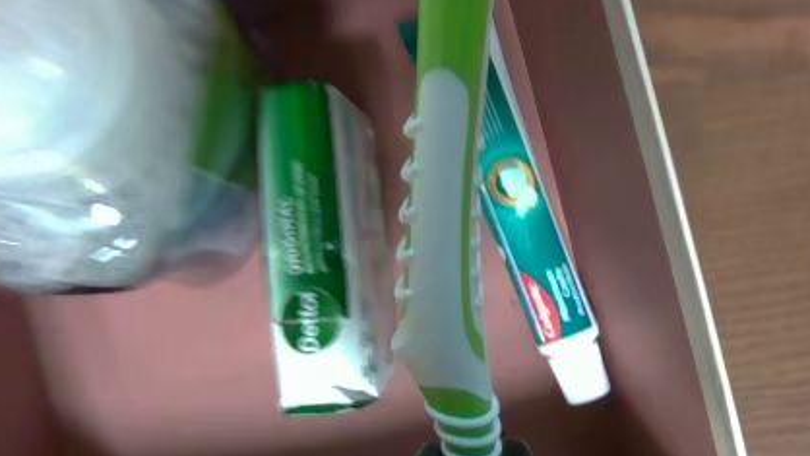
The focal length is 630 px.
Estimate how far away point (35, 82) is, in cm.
9.1
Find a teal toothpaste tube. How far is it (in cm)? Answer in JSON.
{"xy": [518, 212], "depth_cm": 20.6}
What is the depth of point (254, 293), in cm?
21.8
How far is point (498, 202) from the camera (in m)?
0.208
